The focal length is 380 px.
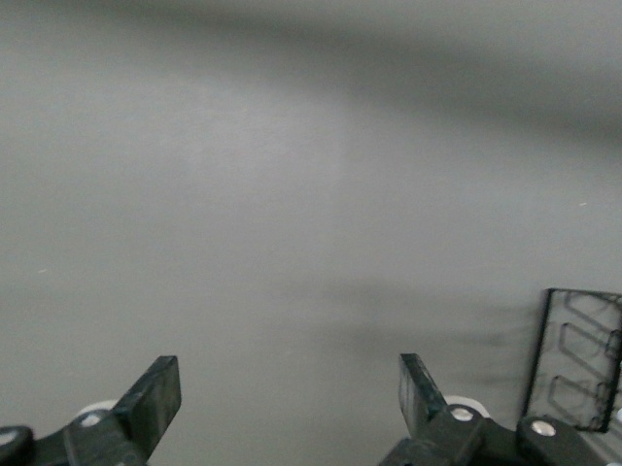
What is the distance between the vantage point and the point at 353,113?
543 millimetres

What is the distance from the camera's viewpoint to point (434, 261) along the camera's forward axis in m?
0.571

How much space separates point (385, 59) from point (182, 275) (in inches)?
17.12

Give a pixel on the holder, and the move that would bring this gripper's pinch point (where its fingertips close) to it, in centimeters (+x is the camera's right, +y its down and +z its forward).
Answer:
(583, 359), offset (43.6, 13.2, 42.5)

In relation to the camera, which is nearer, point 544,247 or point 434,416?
point 434,416

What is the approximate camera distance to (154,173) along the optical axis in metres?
0.552

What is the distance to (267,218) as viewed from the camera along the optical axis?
0.561m

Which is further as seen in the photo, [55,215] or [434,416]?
[55,215]

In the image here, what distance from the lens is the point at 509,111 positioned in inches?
21.37

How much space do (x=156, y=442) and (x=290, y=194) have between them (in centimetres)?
45.0

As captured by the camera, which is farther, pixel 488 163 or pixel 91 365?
pixel 91 365

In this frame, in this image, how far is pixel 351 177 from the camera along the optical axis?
0.554 metres

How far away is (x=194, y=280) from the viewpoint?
0.573 metres

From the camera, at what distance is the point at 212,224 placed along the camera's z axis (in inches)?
22.13

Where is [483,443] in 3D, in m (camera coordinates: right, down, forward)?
(0.044, 0.053, 0.097)

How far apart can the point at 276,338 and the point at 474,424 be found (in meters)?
0.505

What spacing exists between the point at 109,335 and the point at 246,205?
298 mm

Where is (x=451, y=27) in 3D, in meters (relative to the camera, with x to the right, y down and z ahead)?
(0.194, -0.296, 0.528)
